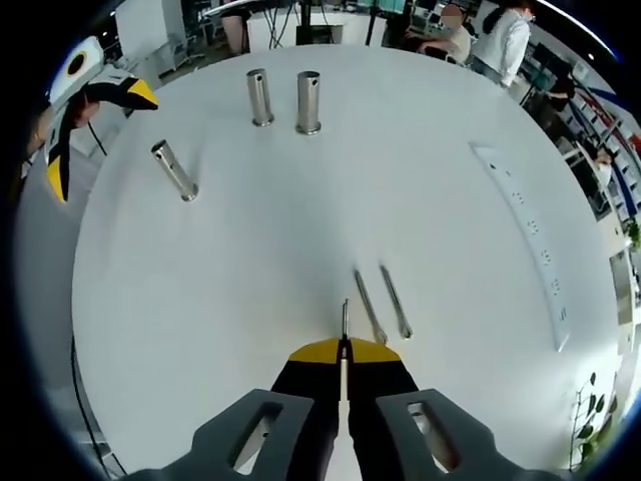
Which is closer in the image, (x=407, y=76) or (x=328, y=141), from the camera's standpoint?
(x=328, y=141)

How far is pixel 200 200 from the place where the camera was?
0.156 metres

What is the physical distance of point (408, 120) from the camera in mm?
223

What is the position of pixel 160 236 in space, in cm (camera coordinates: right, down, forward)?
(-15.2, -0.6, 14.0)

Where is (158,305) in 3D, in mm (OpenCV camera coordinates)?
(-138, 48, 119)

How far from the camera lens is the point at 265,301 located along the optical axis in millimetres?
131

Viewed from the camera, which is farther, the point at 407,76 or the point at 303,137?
the point at 407,76

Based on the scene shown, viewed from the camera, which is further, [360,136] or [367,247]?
[360,136]

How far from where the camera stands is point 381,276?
145 mm

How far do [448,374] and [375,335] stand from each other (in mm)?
69

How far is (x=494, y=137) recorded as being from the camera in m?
0.250

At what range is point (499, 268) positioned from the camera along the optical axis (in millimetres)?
155

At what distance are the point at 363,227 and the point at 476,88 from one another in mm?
589

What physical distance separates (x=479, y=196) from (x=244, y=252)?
23.1 cm

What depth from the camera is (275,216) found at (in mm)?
155

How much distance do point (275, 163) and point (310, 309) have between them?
0.420 feet

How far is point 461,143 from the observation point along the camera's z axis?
0.721 ft

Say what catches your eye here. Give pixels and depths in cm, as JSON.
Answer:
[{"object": "cotter pin", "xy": [345, 319], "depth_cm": 13.0}]
